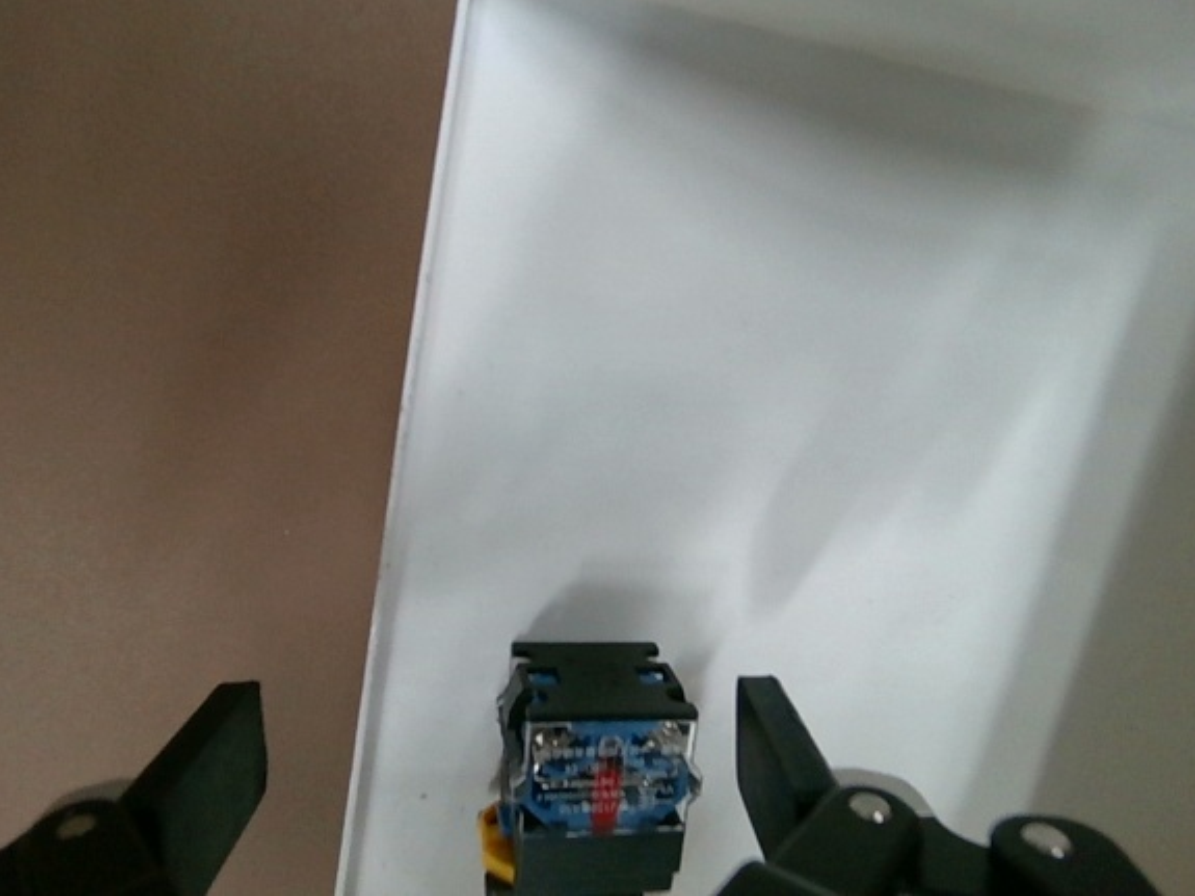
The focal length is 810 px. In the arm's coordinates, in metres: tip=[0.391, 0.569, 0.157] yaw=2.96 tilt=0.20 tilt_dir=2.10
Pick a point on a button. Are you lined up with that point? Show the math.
Button: pixel (597, 774)
Spot straight below the gripper: (500, 693)
Error right in the picture: about 0.016 m
Error up in the picture: about -0.006 m
Picture right, in the arm's axes = (cos(yaw), sin(yaw)) = (cos(2.96), sin(2.96)) = (-0.984, 0.181)
Picture up, in the arm's axes = (-sin(yaw), cos(yaw)) = (-0.181, -0.984)
Move = error right * picture right + error up * picture up = 0.016 * (-0.984, 0.181) + (-0.006) * (-0.181, -0.984) = (-0.015, 0.009) m
New position = tip + move = (0.391, 0.569) + (-0.015, 0.009) = (0.376, 0.578) m
Distance to move = sqrt((-0.015)^2 + 0.009^2) = 0.017 m
Lined up (within 0.02 m)? 0.017 < 0.02, so yes
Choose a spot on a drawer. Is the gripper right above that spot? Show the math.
Drawer: pixel (778, 314)
Spot straight below the gripper: (500, 693)
Error right in the picture: about 0.059 m
Error up in the picture: about 0.074 m
Picture right, in the arm's axes = (cos(yaw), sin(yaw)) = (cos(2.96), sin(2.96)) = (-0.984, 0.181)
Picture up, in the arm's axes = (-sin(yaw), cos(yaw)) = (-0.181, -0.984)
Move = error right * picture right + error up * picture up = 0.059 * (-0.984, 0.181) + 0.074 * (-0.181, -0.984) = (-0.071, -0.062) m
New position = tip + move = (0.391, 0.569) + (-0.071, -0.062) = (0.320, 0.507) m
Distance to move = sqrt((-0.071)^2 + (-0.062)^2) = 0.094 m
Lined up (within 0.02 m)? 0.094 >= 0.02, so no
